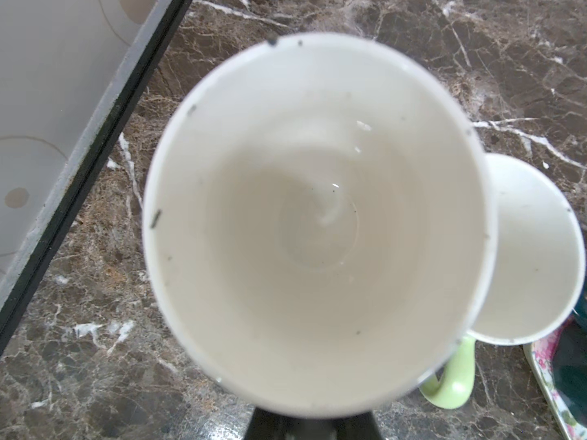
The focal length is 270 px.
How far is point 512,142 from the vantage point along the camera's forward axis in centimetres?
23.7

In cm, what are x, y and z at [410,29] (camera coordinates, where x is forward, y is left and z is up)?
(25.9, -11.5, 17.4)

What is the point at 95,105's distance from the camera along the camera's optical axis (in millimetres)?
295

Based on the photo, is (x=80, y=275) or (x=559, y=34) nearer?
(x=80, y=275)

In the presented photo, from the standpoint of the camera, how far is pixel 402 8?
10.36 inches

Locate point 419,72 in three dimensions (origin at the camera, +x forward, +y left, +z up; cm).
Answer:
(6.2, -2.9, 3.2)

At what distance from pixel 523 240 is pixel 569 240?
2.1 cm

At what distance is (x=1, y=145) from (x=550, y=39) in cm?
49.8

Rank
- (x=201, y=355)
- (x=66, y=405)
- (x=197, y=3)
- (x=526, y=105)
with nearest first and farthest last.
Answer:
(x=201, y=355) < (x=66, y=405) < (x=526, y=105) < (x=197, y=3)

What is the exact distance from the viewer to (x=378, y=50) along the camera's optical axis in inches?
2.40

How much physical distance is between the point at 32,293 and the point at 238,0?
30.0 centimetres

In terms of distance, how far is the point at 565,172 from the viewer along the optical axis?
0.760ft

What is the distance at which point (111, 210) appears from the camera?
0.774ft

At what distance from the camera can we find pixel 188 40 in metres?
0.261

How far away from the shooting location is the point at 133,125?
248 millimetres

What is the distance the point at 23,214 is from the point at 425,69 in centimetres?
39.4

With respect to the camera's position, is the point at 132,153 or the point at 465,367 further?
the point at 132,153

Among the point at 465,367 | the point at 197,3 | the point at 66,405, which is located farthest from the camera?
the point at 197,3

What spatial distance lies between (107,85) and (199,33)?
0.385 feet

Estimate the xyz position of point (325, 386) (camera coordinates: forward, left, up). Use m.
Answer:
(0.066, -0.008, -0.037)

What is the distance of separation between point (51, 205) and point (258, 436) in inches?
12.78

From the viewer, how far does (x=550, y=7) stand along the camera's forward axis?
0.855 feet

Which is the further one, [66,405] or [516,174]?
[66,405]
